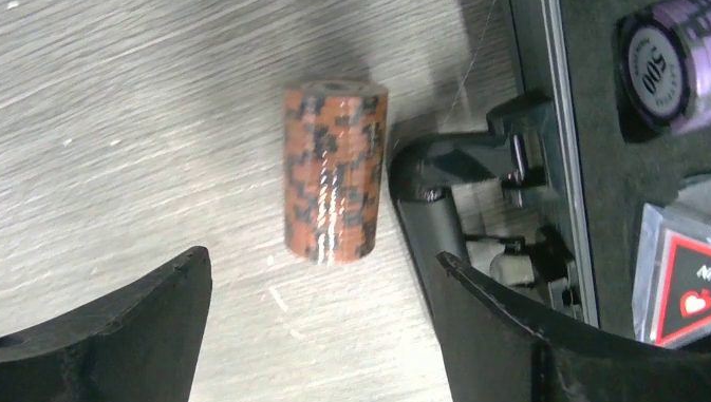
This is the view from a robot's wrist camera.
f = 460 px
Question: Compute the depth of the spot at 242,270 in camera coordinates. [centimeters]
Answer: Roughly 23.2 centimeters from the viewpoint.

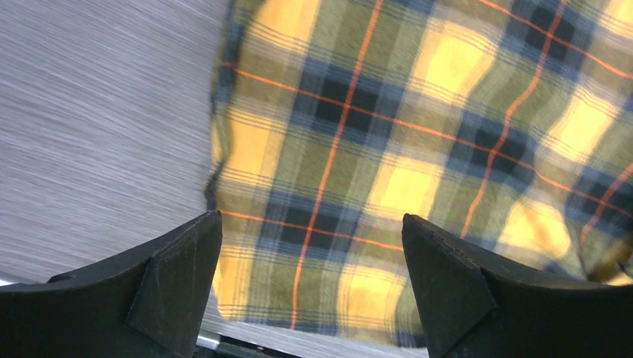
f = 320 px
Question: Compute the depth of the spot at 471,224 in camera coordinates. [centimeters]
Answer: Roughly 28.0 centimeters from the viewpoint.

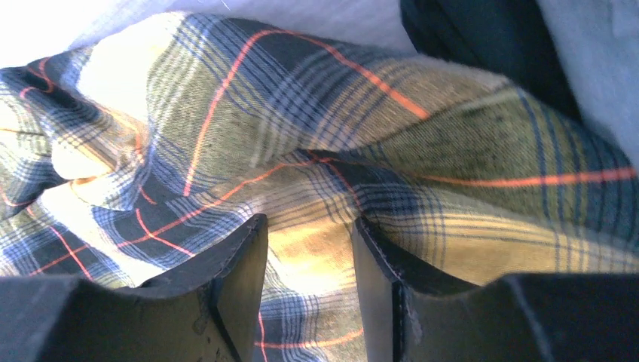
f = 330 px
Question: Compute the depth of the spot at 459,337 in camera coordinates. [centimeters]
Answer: Roughly 4.8 centimeters from the viewpoint.

